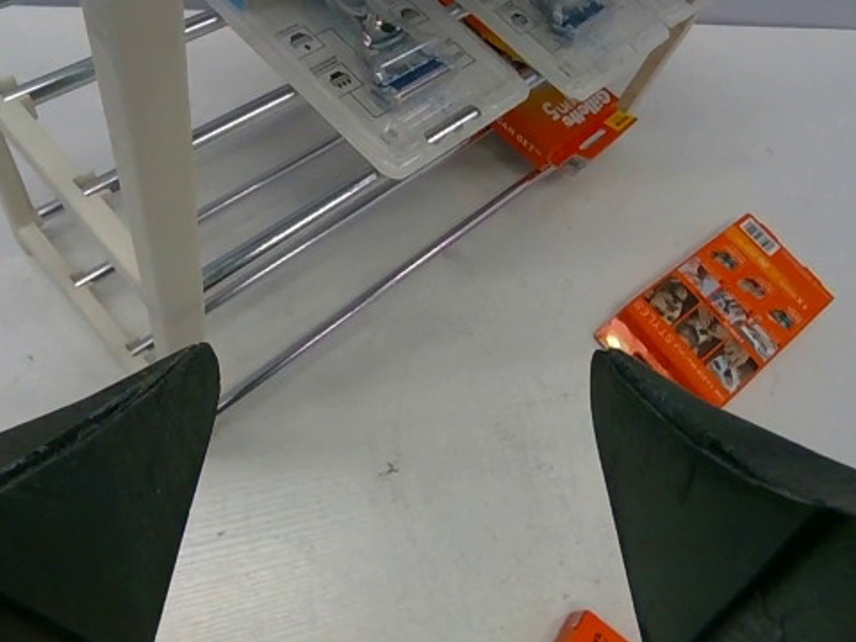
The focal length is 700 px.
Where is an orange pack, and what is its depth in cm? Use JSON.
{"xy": [721, 314], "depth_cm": 53.4}
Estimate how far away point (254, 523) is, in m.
0.405
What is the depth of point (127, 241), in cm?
26.2
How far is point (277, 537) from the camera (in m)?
0.405
